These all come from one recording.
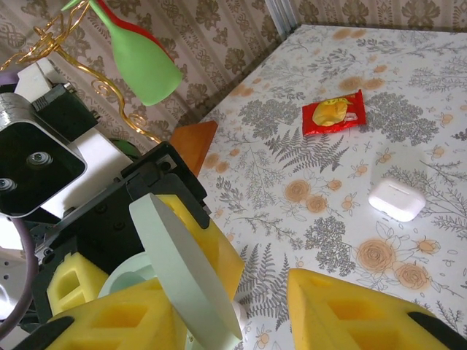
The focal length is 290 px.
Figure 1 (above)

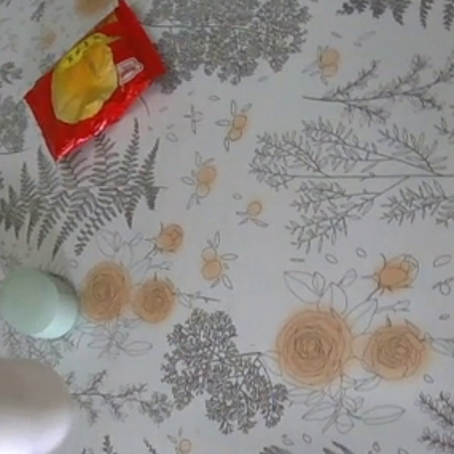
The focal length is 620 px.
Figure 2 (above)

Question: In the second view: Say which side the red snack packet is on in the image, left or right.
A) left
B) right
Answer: A

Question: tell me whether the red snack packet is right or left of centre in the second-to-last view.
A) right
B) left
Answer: A

